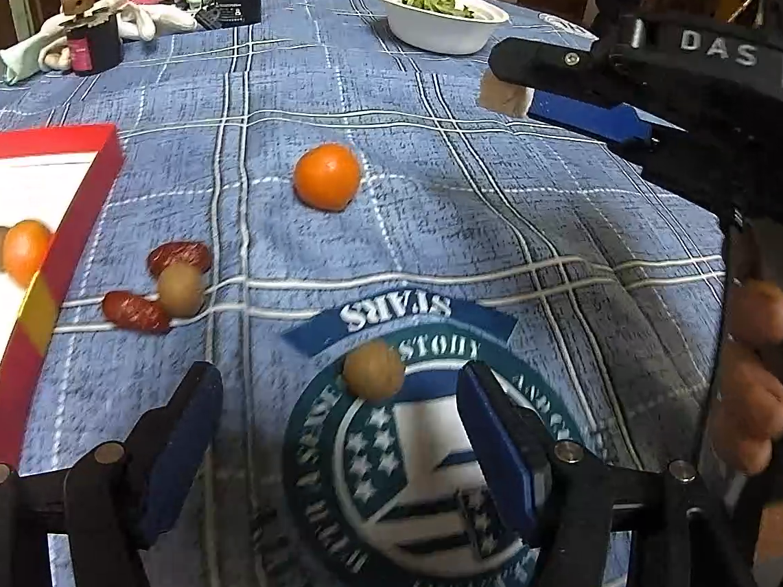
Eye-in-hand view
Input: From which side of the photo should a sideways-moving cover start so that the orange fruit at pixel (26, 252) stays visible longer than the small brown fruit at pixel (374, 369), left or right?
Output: right
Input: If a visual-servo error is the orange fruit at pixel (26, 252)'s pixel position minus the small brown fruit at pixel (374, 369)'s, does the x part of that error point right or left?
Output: left
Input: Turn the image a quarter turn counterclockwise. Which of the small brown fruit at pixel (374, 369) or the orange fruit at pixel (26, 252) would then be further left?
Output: the orange fruit
